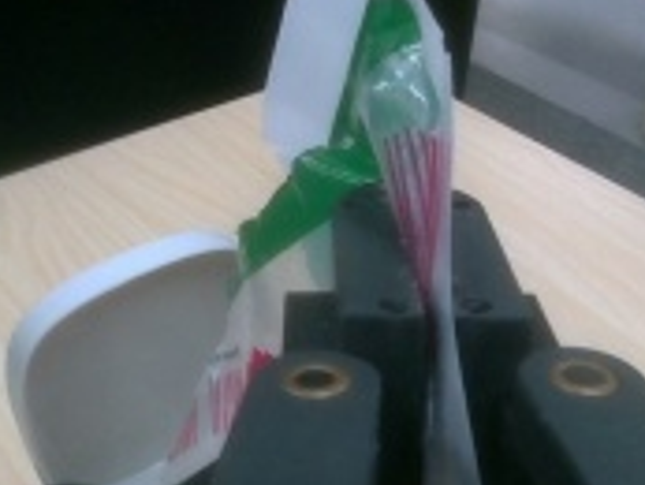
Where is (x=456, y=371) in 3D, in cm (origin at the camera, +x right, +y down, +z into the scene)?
(1.3, 1.2, 7.9)

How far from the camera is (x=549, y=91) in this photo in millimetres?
2053

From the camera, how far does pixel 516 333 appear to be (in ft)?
0.262

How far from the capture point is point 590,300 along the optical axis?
461 mm

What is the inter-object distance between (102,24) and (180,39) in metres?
0.106

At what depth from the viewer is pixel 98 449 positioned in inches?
8.74

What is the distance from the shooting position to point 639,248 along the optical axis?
0.499 m

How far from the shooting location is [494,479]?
7.8cm

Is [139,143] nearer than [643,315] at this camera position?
No

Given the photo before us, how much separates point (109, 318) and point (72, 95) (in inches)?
29.21

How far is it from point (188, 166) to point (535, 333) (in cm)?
49.9

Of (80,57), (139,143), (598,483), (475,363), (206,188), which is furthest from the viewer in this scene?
(80,57)

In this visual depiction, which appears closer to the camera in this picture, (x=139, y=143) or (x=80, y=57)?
(x=139, y=143)

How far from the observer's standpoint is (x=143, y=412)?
22.7 cm

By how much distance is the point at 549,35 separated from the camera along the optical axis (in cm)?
231.7

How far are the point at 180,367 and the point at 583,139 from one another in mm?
1789

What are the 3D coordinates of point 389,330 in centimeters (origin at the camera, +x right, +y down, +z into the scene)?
(0.7, 0.8, 8.0)

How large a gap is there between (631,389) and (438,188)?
3.2 cm

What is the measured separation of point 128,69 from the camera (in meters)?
0.919

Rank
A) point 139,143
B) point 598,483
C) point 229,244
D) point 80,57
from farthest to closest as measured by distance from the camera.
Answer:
point 80,57
point 139,143
point 229,244
point 598,483

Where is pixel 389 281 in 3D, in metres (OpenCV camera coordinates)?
(0.007, 0.004, 0.086)

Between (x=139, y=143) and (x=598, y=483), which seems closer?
(x=598, y=483)

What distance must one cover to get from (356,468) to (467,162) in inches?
20.78
